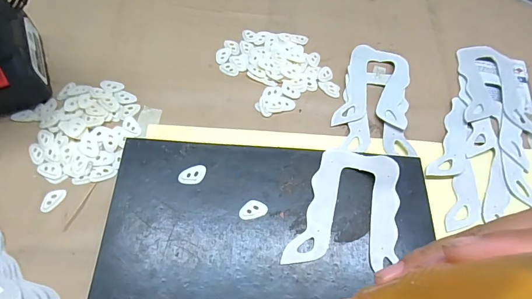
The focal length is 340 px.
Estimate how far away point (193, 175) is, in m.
0.323
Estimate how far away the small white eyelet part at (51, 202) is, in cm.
32.9
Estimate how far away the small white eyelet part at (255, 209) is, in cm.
31.4
